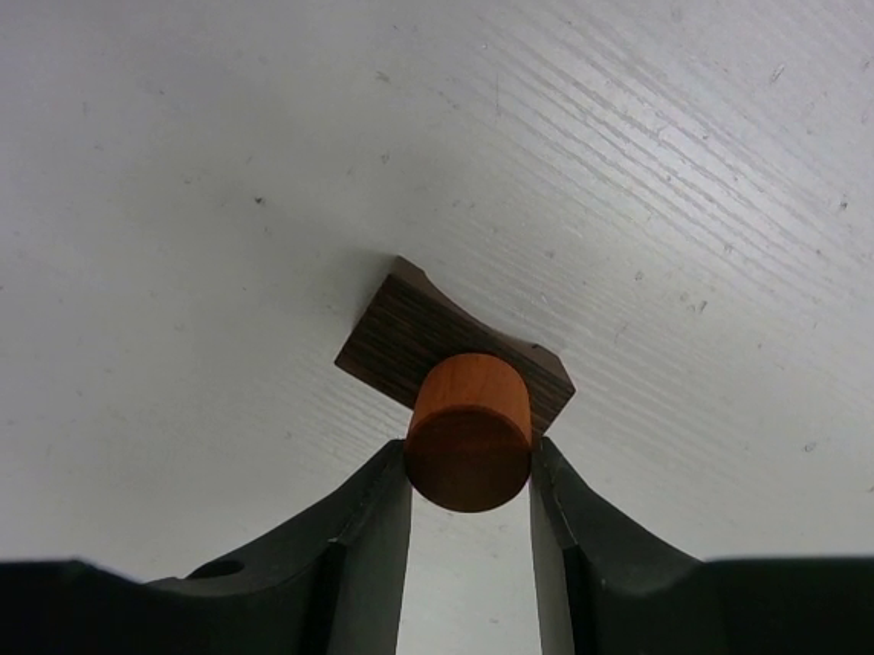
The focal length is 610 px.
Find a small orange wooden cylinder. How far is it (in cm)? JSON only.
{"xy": [469, 434], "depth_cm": 13.3}
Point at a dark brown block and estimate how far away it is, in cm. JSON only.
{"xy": [408, 329], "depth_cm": 15.5}
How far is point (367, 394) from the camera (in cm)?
19.1
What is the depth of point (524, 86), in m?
0.163
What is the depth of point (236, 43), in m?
0.155
